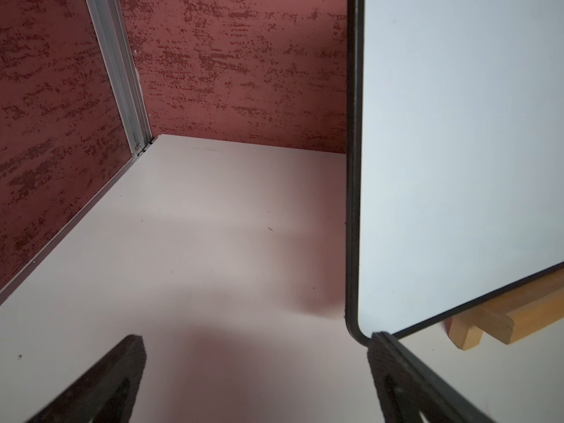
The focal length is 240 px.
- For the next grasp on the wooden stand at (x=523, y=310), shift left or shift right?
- Right.
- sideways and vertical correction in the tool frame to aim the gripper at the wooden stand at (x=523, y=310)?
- Right: 18.1 cm; down: 4.2 cm.
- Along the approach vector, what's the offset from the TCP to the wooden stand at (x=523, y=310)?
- About 5.2 cm.
